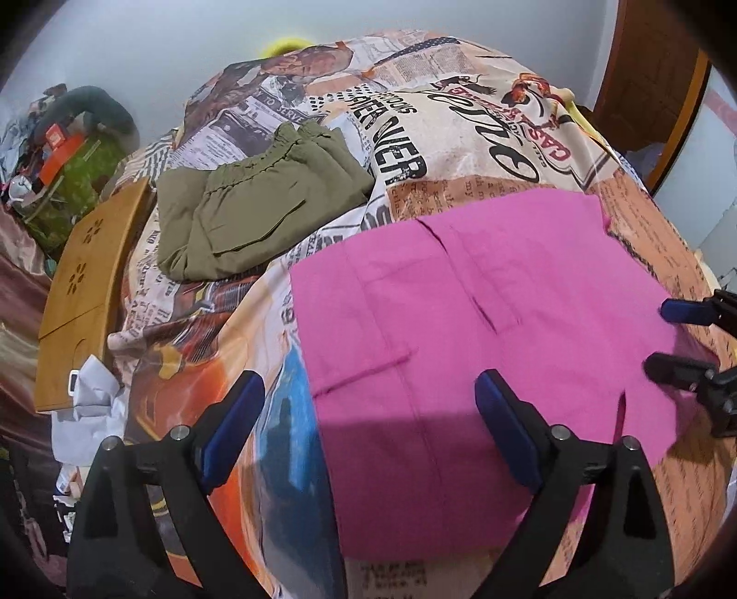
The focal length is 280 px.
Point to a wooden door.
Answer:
(654,69)

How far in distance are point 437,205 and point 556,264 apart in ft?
0.433

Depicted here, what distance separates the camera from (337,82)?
440 millimetres

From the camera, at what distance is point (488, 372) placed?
0.102 m

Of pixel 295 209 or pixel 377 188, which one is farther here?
pixel 295 209

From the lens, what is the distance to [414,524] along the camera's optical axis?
7.9 cm

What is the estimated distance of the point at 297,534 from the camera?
0.332 ft

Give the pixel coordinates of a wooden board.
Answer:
(88,286)

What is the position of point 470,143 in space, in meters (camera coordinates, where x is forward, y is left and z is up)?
(0.248, -0.104, 0.157)

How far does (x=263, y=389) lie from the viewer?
10.9 cm

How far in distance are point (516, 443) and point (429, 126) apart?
0.303m

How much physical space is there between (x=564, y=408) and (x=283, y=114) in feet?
1.885

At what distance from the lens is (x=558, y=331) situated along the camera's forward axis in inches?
4.68

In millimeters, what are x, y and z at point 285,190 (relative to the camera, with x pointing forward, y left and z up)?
(289, 93, 118)

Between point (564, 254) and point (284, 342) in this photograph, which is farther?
point (284, 342)

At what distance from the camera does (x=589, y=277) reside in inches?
5.45

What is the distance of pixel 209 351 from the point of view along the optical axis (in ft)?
0.786

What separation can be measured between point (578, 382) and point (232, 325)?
268 mm

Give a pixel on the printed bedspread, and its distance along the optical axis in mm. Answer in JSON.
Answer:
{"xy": [461, 138], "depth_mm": 248}

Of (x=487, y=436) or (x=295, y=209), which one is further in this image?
(x=295, y=209)
